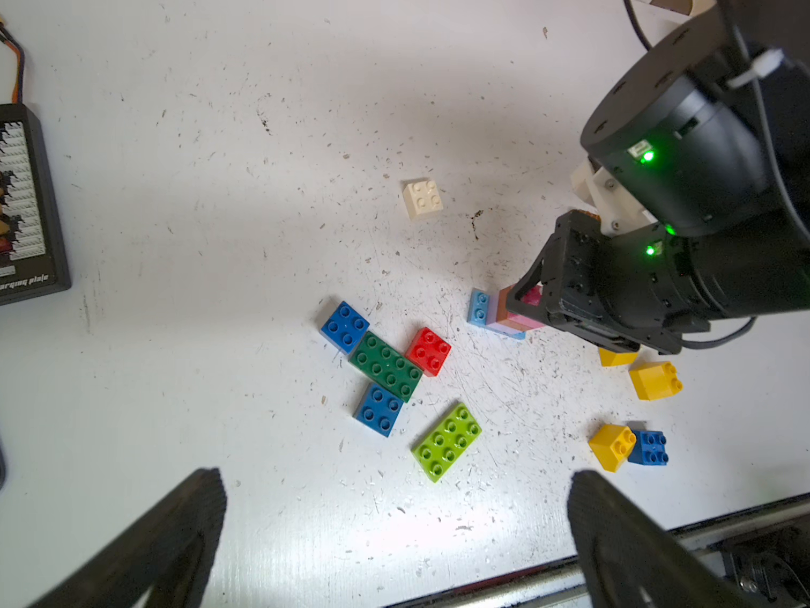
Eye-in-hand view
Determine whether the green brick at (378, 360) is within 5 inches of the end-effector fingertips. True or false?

False.

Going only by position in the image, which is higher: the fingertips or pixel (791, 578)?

The fingertips.

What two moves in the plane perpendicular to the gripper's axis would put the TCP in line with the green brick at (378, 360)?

Left by 0.6 inches, then down by 4.4 inches.

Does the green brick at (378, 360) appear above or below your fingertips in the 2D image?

Above.

